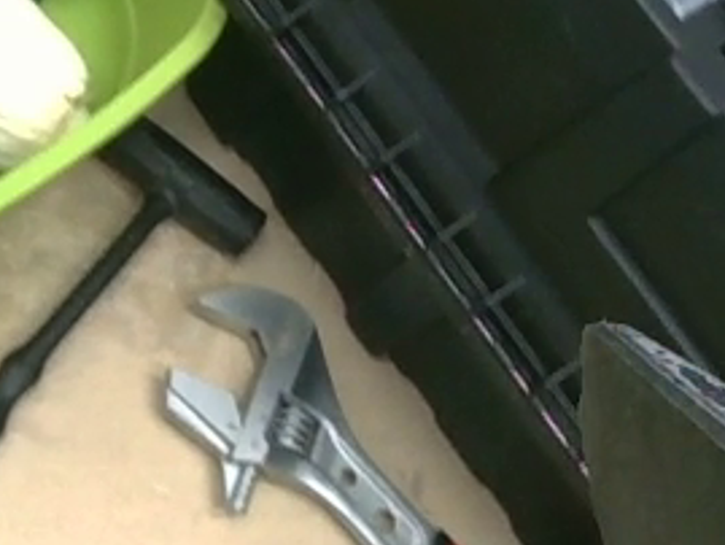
Along the camera's viewing axis, the surface at x=704, y=441 is 11 cm out.
From the viewpoint of this photo, the surface at x=354, y=66 is 37 cm away.
From the camera, the surface at x=114, y=352 is more distant than the surface at x=559, y=163 by 9 cm.
